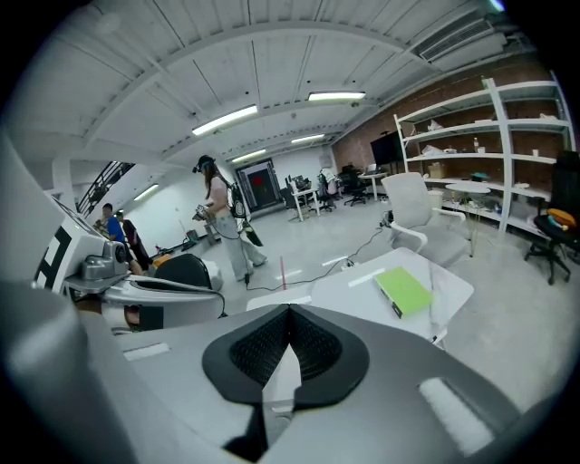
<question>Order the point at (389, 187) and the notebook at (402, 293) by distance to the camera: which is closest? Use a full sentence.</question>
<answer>Between the point at (389, 187) and the notebook at (402, 293), the one closer to the camera is the notebook at (402, 293).</answer>
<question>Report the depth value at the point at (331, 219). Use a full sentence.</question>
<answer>In this image, the depth of the point at (331, 219) is roughly 3.06 m.</answer>
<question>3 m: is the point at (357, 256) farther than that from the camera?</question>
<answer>no</answer>
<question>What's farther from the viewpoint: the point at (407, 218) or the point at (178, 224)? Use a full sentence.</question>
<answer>Of the point at (407, 218) and the point at (178, 224), the camera is farther from the point at (178, 224).</answer>
